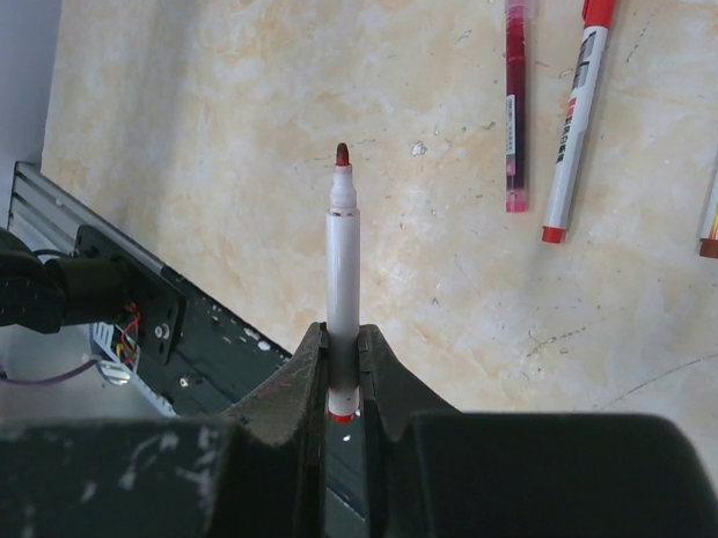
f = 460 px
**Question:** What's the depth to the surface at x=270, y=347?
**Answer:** approx. 34 cm

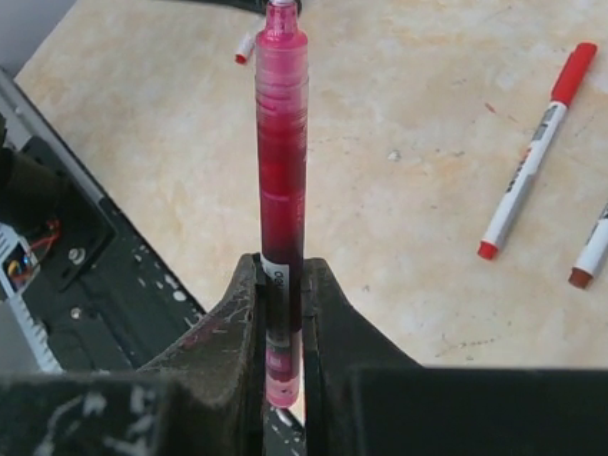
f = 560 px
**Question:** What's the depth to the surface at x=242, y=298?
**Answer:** approx. 11 cm

